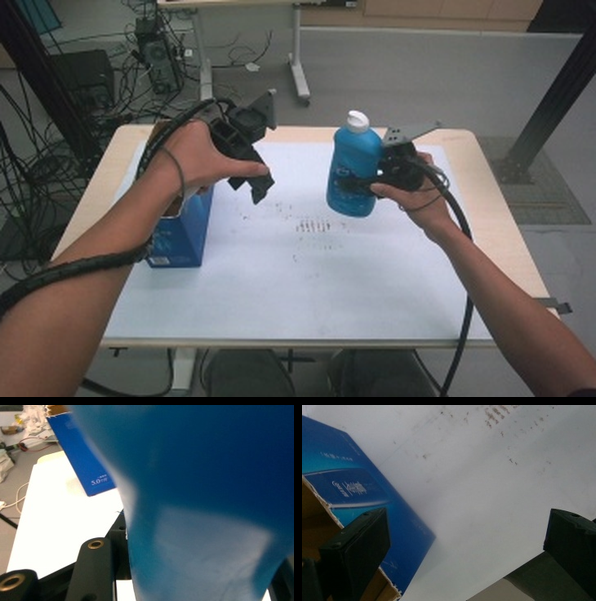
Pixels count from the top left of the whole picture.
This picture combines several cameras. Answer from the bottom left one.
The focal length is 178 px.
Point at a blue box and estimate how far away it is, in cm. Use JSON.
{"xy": [86, 458], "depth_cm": 32.6}
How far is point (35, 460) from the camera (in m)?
1.92
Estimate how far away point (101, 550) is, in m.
0.07
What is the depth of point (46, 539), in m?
0.31
